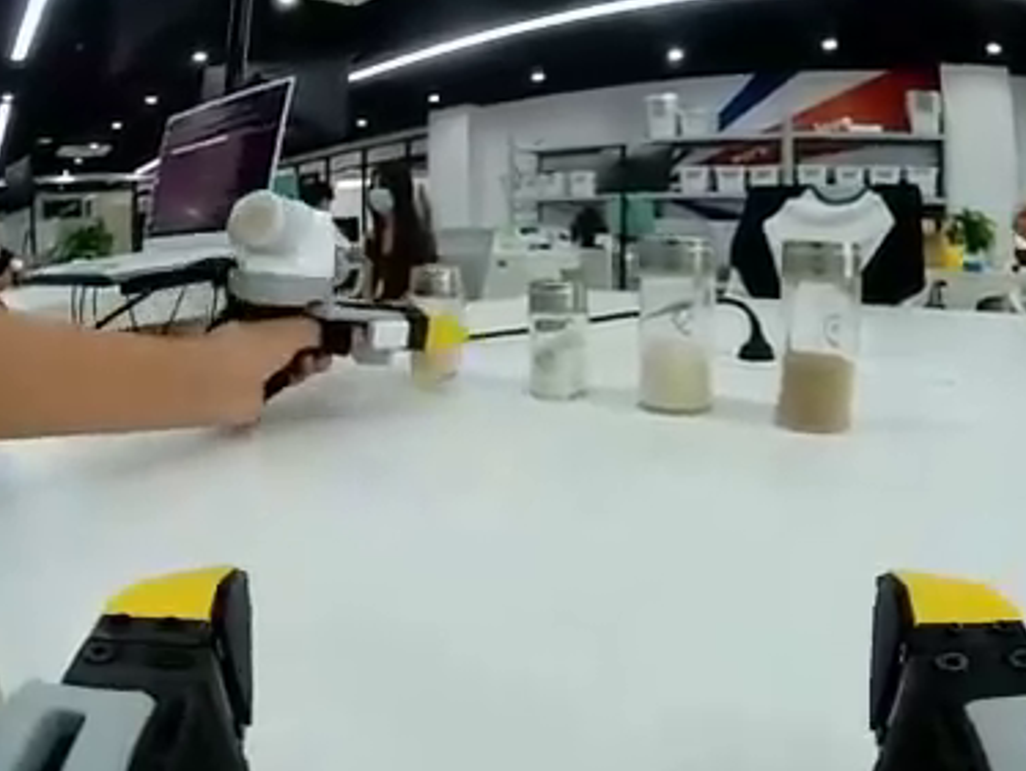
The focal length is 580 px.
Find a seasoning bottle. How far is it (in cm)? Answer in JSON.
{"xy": [558, 300], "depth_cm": 42.1}
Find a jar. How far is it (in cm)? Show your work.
Position in the image: (673, 264)
Edges: (640, 326), (711, 326)
Span in the image = 711 − 640 = 71 px
Physical span ≈ 4.9 cm
Depth = focal length × physical span / span in the image = 580 × 4.9 / 71 = 40.0 cm
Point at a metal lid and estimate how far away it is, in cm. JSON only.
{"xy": [807, 259], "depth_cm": 33.0}
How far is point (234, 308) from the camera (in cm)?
34.4
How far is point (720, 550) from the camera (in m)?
0.214
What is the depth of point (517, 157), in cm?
570.2
